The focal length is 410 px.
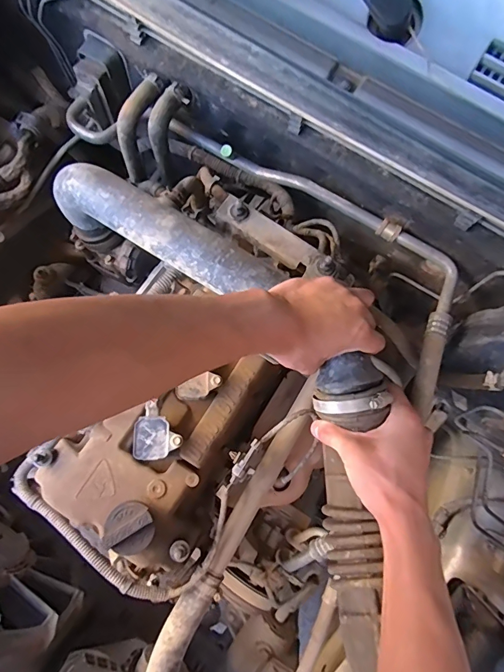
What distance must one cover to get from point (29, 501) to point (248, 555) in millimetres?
321

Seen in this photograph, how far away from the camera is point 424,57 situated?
32.4 centimetres

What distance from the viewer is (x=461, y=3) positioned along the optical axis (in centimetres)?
32.7

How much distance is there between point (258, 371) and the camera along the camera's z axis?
515mm

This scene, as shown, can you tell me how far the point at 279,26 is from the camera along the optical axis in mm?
347

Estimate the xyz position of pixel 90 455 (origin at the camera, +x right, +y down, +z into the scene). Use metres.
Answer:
(-0.186, 0.137, 0.471)

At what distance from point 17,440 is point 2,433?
0.010m

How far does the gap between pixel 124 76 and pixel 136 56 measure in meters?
0.100

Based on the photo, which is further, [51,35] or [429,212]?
[51,35]

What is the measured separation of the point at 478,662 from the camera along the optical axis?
362mm

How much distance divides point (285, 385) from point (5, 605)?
474 millimetres

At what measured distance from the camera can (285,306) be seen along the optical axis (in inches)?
14.30

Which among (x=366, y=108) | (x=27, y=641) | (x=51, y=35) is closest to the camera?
(x=366, y=108)

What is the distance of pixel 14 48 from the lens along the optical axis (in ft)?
1.943

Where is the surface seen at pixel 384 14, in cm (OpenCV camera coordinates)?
(10.5, -25.3, 32.1)

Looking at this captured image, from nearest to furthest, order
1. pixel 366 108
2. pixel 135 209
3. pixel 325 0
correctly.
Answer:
pixel 366 108 → pixel 325 0 → pixel 135 209

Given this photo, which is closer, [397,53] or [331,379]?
[397,53]

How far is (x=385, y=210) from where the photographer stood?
0.533m

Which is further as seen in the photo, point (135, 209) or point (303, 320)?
point (135, 209)

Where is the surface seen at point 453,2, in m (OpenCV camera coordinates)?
(0.162, -0.268, 0.327)

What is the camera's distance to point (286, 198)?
0.610 meters

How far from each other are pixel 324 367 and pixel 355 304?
0.075 metres

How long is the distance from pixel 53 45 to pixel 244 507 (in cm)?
69.9
